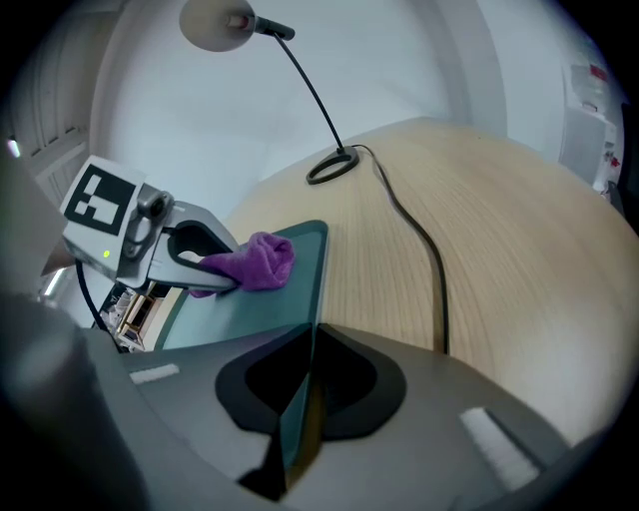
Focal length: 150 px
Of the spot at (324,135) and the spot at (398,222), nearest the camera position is the spot at (398,222).
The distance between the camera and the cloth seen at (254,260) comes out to 149 mm.
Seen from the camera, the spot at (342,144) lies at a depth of 574 mm.
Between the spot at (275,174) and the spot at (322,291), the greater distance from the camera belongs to the spot at (275,174).
